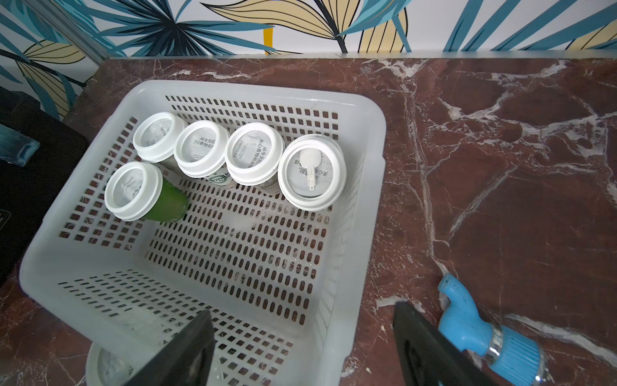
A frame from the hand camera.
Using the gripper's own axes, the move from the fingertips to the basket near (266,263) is 0.048 m left, 0.114 m down and 0.146 m forward.
